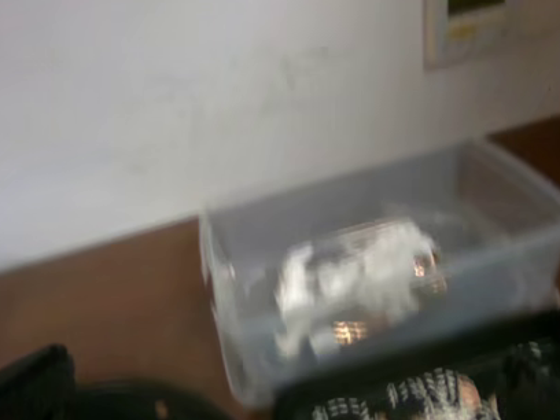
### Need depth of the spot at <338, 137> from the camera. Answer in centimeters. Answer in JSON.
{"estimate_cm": 63.9}

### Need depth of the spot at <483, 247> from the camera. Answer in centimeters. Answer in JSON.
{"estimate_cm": 48.9}

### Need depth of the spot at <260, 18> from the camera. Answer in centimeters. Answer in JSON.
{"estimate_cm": 52.7}

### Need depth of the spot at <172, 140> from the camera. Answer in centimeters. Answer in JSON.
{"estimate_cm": 59.3}

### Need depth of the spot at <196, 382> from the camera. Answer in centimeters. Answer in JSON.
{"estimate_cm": 43.1}

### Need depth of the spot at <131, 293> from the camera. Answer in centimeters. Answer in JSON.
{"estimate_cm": 55.3}

